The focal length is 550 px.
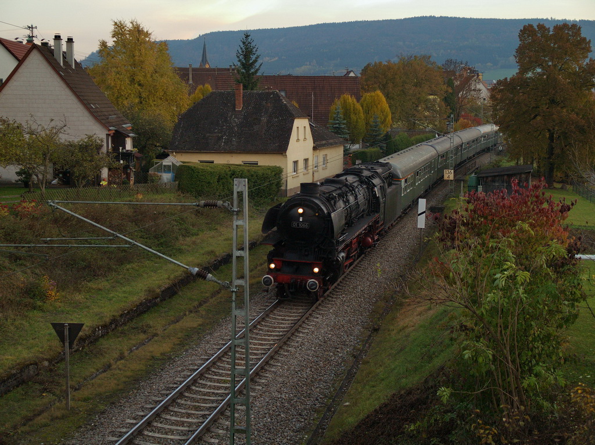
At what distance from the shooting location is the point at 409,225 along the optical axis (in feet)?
92.3

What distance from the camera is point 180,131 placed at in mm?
36438

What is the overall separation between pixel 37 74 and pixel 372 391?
27200 millimetres

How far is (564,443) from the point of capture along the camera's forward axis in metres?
6.73

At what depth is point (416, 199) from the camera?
110 feet

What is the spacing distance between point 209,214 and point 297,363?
14.6 m

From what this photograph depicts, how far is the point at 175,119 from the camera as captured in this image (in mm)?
48156

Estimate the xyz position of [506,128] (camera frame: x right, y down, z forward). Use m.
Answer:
(13.43, -6.03, 35.19)

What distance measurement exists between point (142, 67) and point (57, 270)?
30840 millimetres

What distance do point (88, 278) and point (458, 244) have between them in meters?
12.7

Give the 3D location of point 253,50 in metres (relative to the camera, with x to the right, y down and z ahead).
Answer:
(-4.19, -16.20, 51.69)

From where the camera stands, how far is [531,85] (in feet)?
109

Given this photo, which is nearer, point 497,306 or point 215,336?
point 497,306

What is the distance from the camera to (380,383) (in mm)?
11578

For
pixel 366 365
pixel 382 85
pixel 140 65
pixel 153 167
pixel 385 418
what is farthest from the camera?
pixel 382 85

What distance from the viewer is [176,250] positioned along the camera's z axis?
21641 millimetres

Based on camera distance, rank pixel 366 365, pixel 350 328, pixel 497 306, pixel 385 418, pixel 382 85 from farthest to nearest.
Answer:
pixel 382 85
pixel 350 328
pixel 366 365
pixel 385 418
pixel 497 306

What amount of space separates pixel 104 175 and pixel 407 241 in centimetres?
1716

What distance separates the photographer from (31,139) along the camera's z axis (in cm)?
2125

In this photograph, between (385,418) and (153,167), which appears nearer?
(385,418)

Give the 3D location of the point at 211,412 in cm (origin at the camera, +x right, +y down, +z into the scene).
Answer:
(-169, 371, 1073)

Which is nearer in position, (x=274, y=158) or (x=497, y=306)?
(x=497, y=306)

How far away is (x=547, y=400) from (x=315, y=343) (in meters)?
7.25
